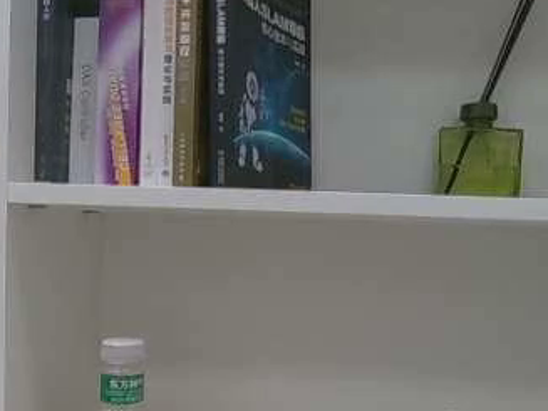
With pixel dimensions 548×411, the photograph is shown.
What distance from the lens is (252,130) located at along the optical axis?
0.656 meters

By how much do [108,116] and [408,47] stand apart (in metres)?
0.361

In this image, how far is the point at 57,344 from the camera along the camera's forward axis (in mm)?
687

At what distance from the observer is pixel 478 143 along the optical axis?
745mm

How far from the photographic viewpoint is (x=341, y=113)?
0.795 m

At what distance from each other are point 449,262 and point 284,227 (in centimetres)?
21.3

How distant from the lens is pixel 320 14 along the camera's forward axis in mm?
802

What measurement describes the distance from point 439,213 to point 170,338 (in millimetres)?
422

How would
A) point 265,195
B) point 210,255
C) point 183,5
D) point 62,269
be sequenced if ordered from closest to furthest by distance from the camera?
point 265,195 → point 183,5 → point 62,269 → point 210,255

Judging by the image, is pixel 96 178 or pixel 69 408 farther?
pixel 69 408

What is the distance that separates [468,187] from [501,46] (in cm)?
17.2

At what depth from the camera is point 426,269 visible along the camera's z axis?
77.9cm

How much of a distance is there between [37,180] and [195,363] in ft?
0.987

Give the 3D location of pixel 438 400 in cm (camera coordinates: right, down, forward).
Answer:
(19.5, 23.1, 76.9)

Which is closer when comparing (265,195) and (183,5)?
(265,195)

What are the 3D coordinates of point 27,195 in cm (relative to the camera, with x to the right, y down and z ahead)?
(-21.6, -0.8, 57.8)

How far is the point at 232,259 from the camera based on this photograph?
0.801 m

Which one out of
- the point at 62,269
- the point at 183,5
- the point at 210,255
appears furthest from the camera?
the point at 210,255

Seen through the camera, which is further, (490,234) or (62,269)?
(490,234)

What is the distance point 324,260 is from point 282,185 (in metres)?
0.128

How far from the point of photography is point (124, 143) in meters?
0.642

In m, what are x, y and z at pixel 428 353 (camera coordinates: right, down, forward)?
(0.183, 0.176, 0.773)

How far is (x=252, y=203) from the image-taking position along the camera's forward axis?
52.2cm
